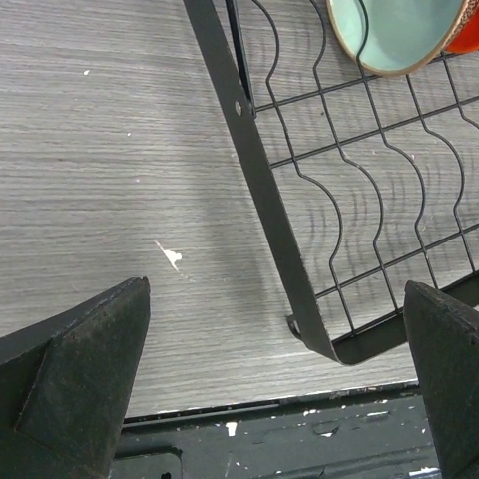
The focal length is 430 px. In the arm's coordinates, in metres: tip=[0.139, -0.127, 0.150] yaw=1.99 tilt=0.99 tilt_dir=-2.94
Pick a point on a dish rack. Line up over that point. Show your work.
Dish rack: pixel (445, 175)
Spot straight below the gripper: (210, 286)
Offset right in the picture ≈ 0.182 m
Offset up in the picture ≈ 0.087 m
Picture right, in the arm's axes = (cos(yaw), sin(yaw)) = (cos(1.99), sin(1.99)) = (-0.407, 0.913)
Picture up, in the arm's axes = (-sin(yaw), cos(yaw)) = (-0.913, -0.407)
Move = offset right * picture right + offset up * picture up = 0.182 * (-0.407, 0.913) + 0.087 * (-0.913, -0.407) = (-0.154, 0.131) m
New position = tip + move = (0.139, -0.127) + (-0.154, 0.131) = (-0.015, 0.004) m
Length of the move = sqrt((-0.154)^2 + 0.131^2) = 0.202 m
Lined up before moving (within 0.02 m)? 0.202 >= 0.02, so no
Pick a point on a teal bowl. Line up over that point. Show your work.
Teal bowl: pixel (413, 25)
Spot straight below the gripper: (210, 286)
Offset right in the picture ≈ 0.120 m
Offset up in the picture ≈ 0.170 m
Picture right, in the arm's axes = (cos(yaw), sin(yaw)) = (cos(1.99), sin(1.99)) = (-0.407, 0.913)
Picture up, in the arm's axes = (-sin(yaw), cos(yaw)) = (-0.913, -0.407)
Move = offset right * picture right + offset up * picture up = 0.120 * (-0.407, 0.913) + 0.170 * (-0.913, -0.407) = (-0.204, 0.040) m
New position = tip + move = (0.139, -0.127) + (-0.204, 0.040) = (-0.065, -0.087) m
Length of the move = sqrt((-0.204)^2 + 0.040^2) = 0.208 m
Lined up before moving (within 0.02 m)? 0.208 >= 0.02, so no
